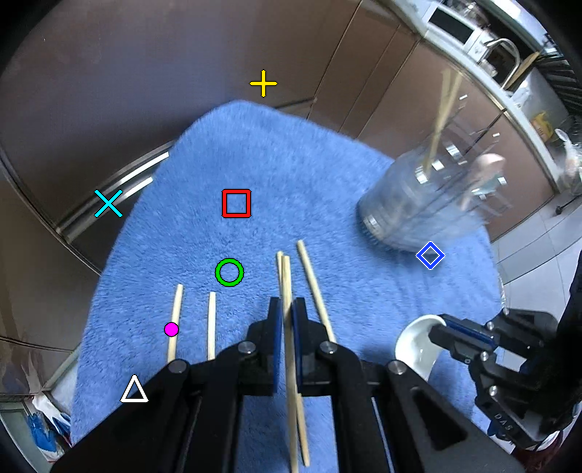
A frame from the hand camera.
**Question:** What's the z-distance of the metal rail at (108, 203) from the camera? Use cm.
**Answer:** 22.2cm

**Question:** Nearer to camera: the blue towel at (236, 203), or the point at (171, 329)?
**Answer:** the point at (171, 329)

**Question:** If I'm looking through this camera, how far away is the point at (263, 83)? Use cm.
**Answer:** 29.1cm

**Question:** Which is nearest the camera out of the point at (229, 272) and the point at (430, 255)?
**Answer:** the point at (229, 272)

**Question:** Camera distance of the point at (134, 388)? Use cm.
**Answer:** 10.8cm

